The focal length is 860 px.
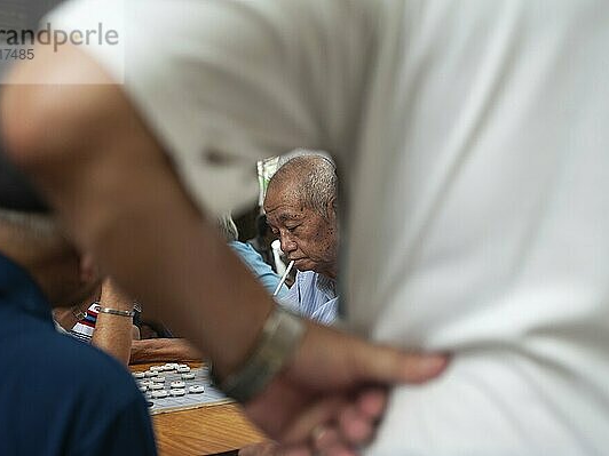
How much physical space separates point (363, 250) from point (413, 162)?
0.07m

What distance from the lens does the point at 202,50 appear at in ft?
1.51

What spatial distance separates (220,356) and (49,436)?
0.58m

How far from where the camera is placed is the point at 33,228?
3.32ft

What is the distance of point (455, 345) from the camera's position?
54 cm

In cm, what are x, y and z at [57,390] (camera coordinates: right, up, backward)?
(-30, -20, -103)

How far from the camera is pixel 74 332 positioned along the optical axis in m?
2.71

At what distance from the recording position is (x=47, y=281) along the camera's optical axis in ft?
3.61

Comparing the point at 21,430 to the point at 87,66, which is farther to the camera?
the point at 21,430

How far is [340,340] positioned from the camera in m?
0.56

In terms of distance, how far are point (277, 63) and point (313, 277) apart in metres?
2.44

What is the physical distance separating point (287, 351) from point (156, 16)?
0.22 metres

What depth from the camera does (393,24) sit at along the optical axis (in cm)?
51

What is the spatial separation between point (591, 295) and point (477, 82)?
145mm

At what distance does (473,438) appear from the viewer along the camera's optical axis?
1.70ft

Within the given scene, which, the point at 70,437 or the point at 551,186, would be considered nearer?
the point at 551,186

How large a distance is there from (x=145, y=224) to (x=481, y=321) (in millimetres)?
212

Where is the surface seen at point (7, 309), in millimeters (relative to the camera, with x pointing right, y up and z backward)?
(-369, -101, -1059)

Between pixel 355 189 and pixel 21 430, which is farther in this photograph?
pixel 21 430

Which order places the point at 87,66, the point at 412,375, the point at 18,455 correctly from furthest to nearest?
1. the point at 18,455
2. the point at 412,375
3. the point at 87,66

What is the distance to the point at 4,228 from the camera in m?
1.04

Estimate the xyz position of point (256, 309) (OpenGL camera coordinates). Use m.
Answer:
(-0.03, -0.05, -0.53)

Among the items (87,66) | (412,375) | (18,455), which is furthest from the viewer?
(18,455)
